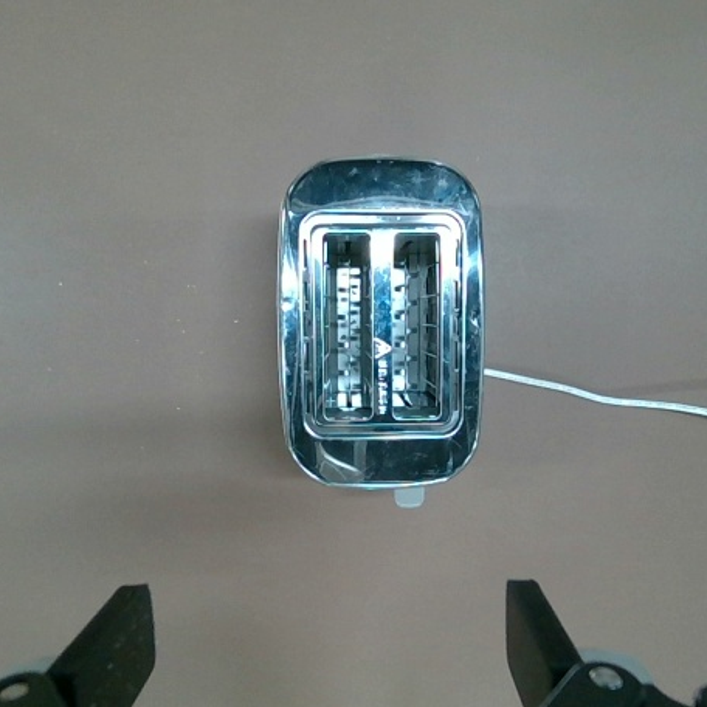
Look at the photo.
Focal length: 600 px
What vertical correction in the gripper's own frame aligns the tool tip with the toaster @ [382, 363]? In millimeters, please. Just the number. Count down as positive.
-34
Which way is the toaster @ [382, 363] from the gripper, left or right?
right
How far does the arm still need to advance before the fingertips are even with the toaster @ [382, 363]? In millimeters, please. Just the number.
293
